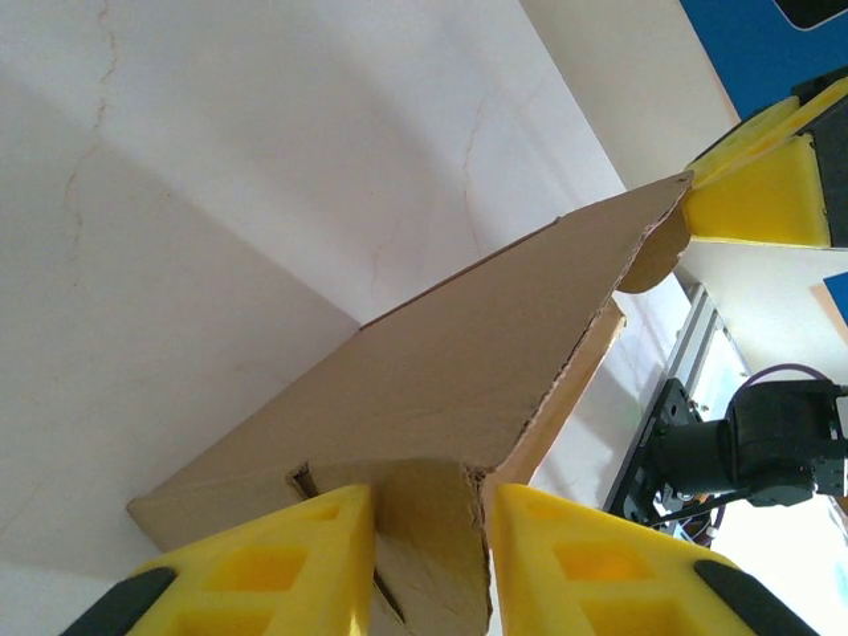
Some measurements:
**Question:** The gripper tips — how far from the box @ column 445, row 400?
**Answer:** 0.021 m.

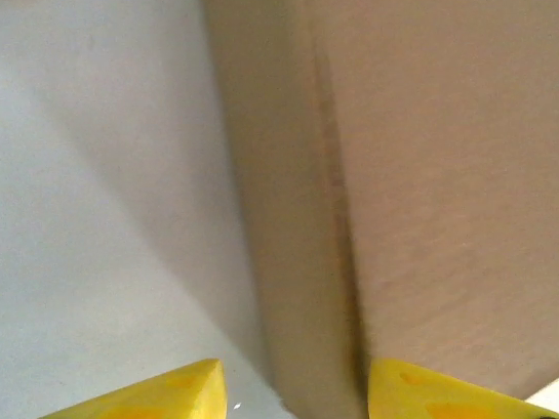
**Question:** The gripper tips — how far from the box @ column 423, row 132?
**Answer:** 0.075 m.

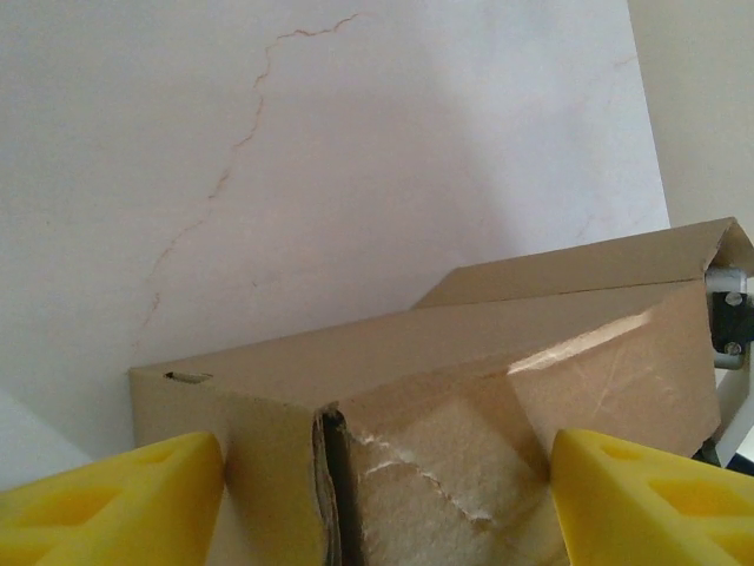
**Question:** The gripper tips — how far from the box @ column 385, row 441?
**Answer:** 0.024 m.

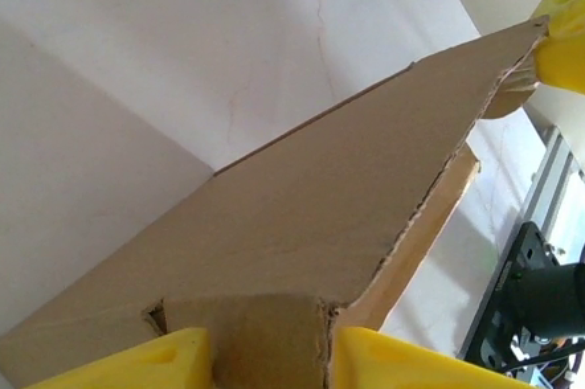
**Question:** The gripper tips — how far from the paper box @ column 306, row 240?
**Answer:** 0.022 m.

